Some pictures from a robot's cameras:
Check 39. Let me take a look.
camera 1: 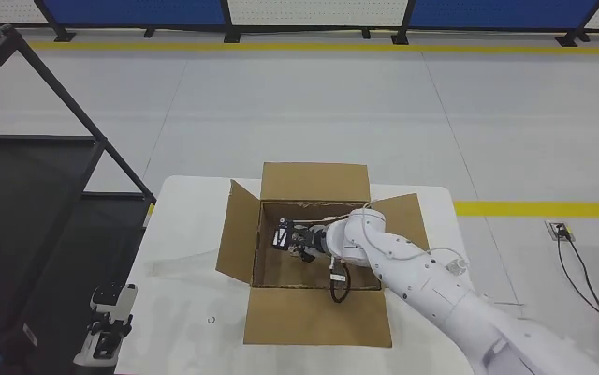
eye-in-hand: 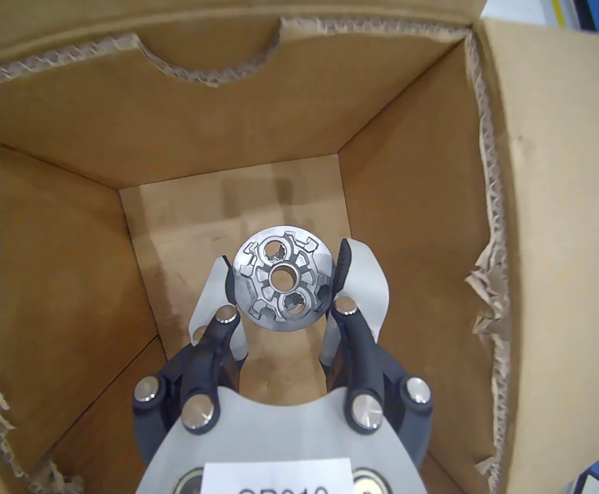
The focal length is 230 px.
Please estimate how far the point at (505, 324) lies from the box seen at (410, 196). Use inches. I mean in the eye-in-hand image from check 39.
3.5 inches.
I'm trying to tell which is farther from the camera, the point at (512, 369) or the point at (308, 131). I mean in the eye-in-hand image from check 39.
The point at (308, 131).
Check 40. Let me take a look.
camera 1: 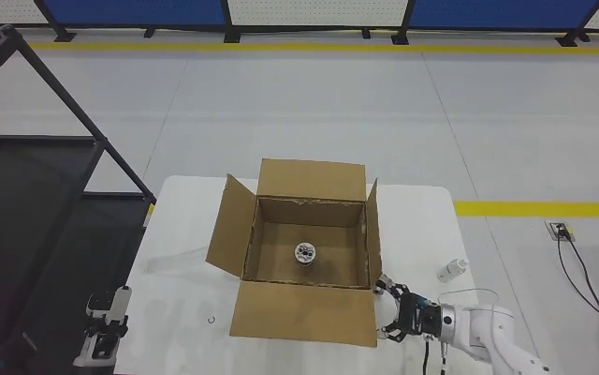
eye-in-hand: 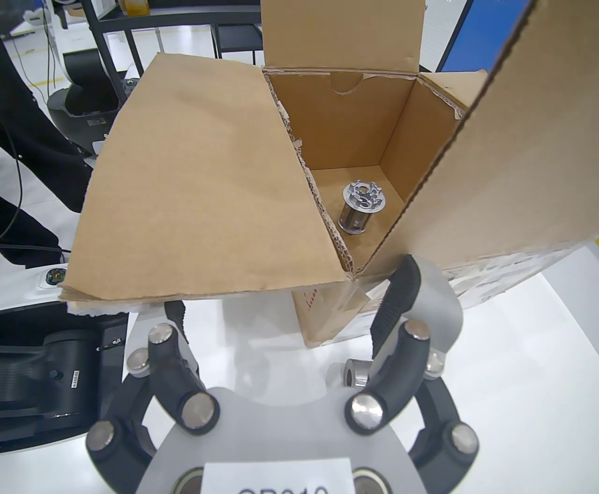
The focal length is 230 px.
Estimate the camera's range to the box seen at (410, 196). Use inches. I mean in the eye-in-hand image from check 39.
5.8 inches.
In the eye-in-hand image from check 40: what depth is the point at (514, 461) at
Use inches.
7.7 inches.
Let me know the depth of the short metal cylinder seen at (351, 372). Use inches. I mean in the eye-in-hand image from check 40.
8.5 inches.
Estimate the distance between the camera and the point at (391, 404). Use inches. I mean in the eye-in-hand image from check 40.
2.5 inches.
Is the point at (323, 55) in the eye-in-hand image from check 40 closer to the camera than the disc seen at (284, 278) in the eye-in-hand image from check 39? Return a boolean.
False
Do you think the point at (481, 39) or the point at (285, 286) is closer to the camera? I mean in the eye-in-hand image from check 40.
The point at (285, 286).
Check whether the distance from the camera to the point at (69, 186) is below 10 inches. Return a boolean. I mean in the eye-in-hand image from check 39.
True
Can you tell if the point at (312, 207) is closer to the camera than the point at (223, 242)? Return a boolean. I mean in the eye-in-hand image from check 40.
False
